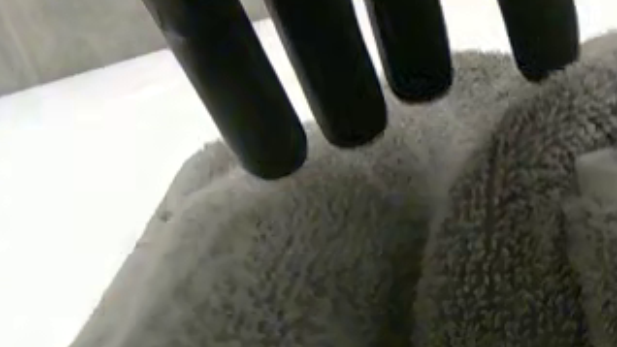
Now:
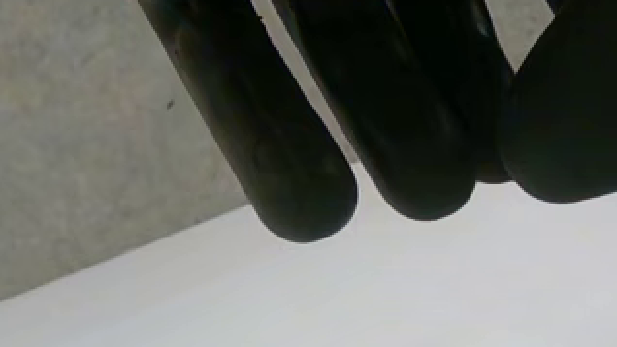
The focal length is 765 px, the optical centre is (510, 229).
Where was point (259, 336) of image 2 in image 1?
out of view
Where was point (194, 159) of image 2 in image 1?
out of view
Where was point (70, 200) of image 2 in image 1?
out of view
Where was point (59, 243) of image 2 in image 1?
out of view
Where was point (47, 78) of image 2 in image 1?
out of view
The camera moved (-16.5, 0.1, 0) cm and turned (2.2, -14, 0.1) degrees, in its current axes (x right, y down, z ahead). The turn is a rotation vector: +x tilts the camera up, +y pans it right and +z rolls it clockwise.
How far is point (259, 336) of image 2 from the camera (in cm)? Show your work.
Same point in image 1: out of view, so can't triangulate
Depth ~ 42.1 cm
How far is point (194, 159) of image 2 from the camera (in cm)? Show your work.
Same point in image 1: out of view, so can't triangulate
Depth ~ 62.8 cm
